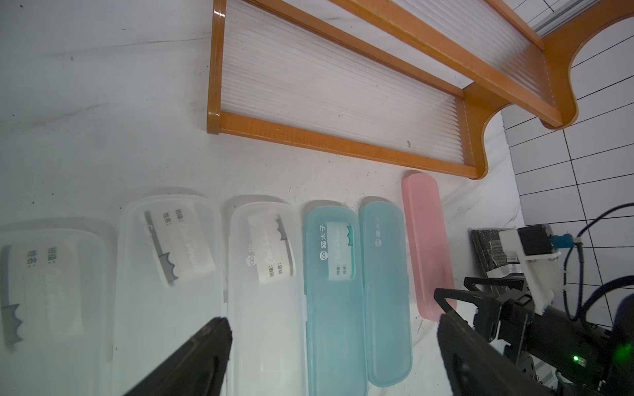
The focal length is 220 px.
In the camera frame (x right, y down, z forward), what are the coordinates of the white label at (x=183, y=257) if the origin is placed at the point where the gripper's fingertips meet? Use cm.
(-13.2, 0.2, 11.2)
